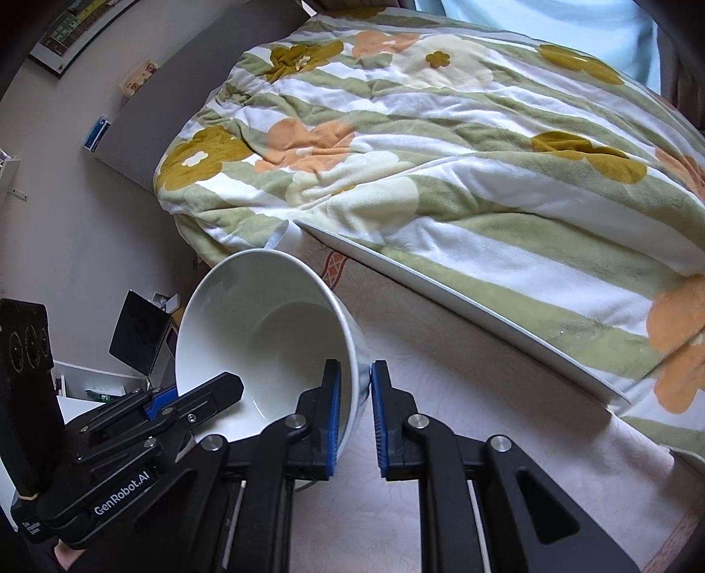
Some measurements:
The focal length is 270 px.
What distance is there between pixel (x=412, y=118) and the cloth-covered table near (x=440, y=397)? 51.7cm
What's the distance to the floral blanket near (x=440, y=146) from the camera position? 38.9cm
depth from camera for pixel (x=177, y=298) 78.9cm
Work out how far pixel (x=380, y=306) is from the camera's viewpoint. 17.6cm
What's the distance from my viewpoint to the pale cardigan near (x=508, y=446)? not visible
